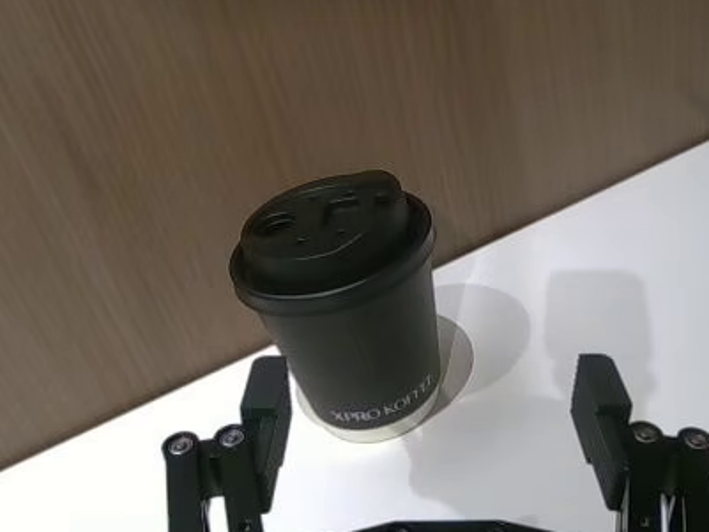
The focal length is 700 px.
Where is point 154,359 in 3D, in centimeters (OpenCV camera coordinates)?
(-10.8, 5.1, 38.9)

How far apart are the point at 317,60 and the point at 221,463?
246mm

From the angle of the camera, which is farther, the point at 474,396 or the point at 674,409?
the point at 474,396

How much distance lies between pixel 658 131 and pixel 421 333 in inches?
10.83

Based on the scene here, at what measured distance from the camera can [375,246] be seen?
10.72 inches

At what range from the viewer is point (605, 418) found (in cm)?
15.8

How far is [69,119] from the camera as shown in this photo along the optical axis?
0.322m

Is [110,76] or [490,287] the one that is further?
[490,287]

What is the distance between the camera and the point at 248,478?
6.10 inches

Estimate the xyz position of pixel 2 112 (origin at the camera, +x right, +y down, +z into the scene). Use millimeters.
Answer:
(-153, -67, 310)

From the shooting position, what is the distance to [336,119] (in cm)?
37.1

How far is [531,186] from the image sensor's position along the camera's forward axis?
1.451 feet

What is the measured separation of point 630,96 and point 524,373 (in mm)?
221

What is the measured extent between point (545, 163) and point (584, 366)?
0.292m

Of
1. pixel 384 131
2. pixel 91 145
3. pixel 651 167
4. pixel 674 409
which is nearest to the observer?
pixel 674 409

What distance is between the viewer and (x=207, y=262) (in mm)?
377

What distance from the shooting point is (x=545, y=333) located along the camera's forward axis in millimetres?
355

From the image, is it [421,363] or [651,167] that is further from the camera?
[651,167]

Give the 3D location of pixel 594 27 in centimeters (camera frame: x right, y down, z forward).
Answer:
(14.7, -14.6, 41.0)

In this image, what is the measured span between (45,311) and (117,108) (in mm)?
108

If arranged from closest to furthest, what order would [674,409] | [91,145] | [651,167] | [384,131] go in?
[674,409] → [91,145] → [384,131] → [651,167]

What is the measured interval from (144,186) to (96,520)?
0.157 meters

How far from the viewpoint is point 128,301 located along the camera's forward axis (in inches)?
14.54
